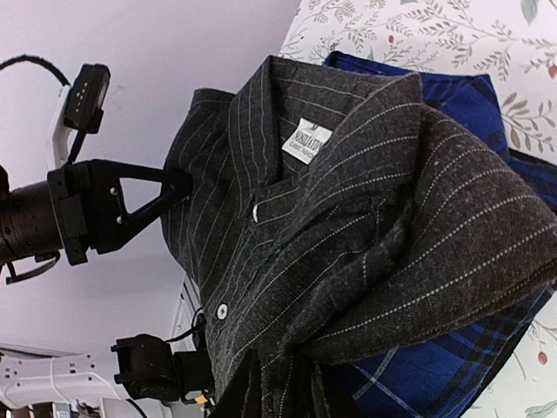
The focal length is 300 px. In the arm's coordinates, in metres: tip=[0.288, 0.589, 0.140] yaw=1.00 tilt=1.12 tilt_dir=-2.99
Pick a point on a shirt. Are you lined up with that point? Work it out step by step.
Shirt: at (451, 365)
Where the gripper would land if lowered vertically: (283, 359)
Error right in the picture ≈ 0.024 m
Error up in the picture ≈ -0.019 m
Picture right, in the arm's axes = (cos(yaw), sin(yaw)) = (cos(1.00), sin(1.00)) = (0.540, 0.841)
Picture up, in the arm's axes = (-sin(yaw), cos(yaw)) = (-0.841, 0.540)
Move = error right * picture right + error up * picture up = 0.024 * (0.540, 0.841) + (-0.019) * (-0.841, 0.540) = (0.029, 0.010) m
New position = tip + move = (0.288, 0.589) + (0.029, 0.010) = (0.317, 0.599) m
Distance to move = sqrt(0.029^2 + 0.010^2) = 0.031 m
Lined up (within 0.02 m)? 0.031 >= 0.02, so no
